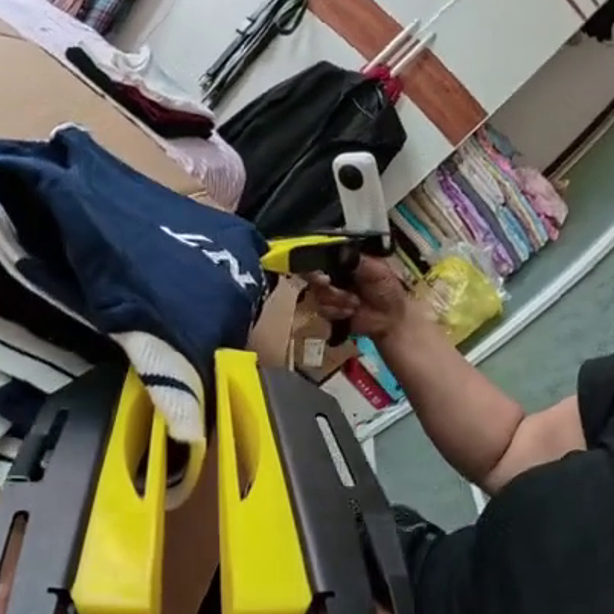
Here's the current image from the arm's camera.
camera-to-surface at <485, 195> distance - 98 inches.
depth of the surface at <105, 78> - 38 inches.
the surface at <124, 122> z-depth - 33 inches.
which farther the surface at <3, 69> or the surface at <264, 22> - The surface at <264, 22>.
